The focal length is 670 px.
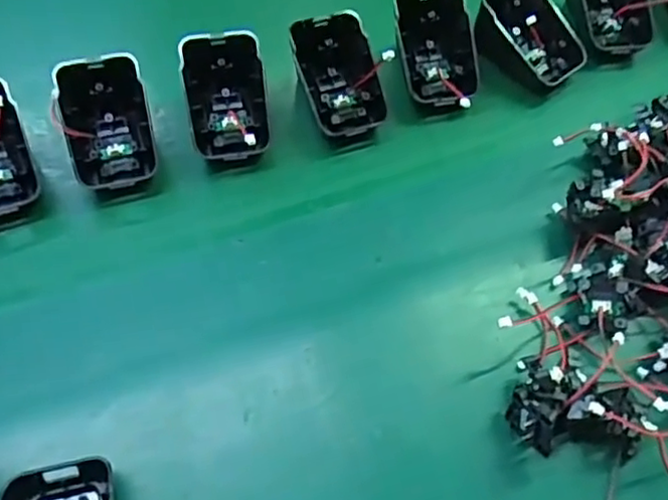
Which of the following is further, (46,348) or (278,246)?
(278,246)

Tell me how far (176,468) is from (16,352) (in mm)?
91

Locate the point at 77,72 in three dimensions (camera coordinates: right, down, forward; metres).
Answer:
(-0.135, -0.093, 0.351)

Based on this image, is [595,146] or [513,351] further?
[595,146]

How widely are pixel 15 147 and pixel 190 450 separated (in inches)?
7.19

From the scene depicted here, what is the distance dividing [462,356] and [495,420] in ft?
0.106

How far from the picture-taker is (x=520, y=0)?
40.8 cm

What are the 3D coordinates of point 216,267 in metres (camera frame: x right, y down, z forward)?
(-0.058, 0.008, 0.330)

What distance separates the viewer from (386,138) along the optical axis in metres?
0.393

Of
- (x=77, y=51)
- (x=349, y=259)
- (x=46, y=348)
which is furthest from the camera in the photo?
(x=77, y=51)

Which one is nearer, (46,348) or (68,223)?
(46,348)

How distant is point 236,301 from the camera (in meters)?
0.318

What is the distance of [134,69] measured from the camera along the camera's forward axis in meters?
0.354

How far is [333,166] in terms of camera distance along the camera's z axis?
1.246 feet

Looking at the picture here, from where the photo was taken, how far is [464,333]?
12.57 inches

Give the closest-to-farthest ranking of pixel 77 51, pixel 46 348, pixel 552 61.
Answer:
1. pixel 46 348
2. pixel 552 61
3. pixel 77 51

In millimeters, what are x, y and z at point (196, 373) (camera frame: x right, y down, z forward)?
(-61, 55, 297)

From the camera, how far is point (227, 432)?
0.938 ft

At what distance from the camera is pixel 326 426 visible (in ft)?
0.957

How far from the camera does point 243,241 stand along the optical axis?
0.341m

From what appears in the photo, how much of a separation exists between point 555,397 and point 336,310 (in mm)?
106

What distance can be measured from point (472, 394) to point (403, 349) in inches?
1.46

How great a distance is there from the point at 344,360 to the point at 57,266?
152 mm
